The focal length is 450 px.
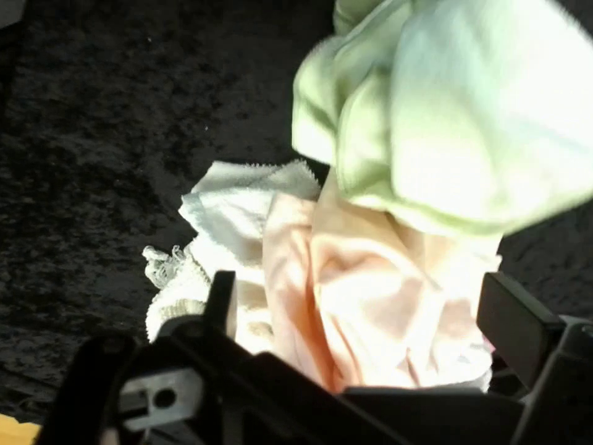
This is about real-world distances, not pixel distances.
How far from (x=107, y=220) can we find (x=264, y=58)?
192mm

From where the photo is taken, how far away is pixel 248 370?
91 millimetres

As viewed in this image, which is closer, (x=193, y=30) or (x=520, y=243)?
(x=193, y=30)

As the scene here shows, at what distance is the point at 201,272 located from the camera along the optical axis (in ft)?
1.24

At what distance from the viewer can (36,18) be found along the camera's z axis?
0.946 ft

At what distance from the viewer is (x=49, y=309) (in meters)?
0.44

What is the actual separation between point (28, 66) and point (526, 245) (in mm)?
427

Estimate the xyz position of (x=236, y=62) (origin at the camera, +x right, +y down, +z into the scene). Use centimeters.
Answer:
(-4.2, -11.1, 31.3)

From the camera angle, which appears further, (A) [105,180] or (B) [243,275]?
(A) [105,180]

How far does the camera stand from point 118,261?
408 mm

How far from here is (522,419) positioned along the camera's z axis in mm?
82

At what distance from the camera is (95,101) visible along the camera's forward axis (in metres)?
0.32

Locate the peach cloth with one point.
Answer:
(371, 328)

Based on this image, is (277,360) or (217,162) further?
(217,162)

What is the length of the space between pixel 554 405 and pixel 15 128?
1.219ft

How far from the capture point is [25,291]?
42.3 centimetres

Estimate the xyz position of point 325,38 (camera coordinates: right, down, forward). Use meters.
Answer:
(0.019, -0.124, 0.307)

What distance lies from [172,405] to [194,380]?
0.01m
